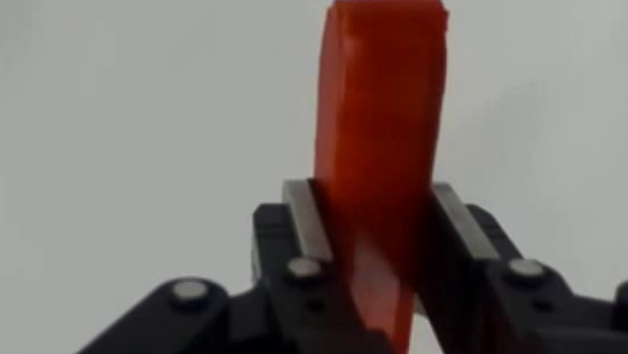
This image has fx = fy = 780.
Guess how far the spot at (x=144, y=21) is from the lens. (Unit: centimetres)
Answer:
29.2 cm
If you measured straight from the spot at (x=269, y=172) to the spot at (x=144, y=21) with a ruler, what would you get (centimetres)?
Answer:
8.3 cm
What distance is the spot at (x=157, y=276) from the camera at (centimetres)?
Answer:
38.3 cm
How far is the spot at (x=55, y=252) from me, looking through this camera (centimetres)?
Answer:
38.4 cm
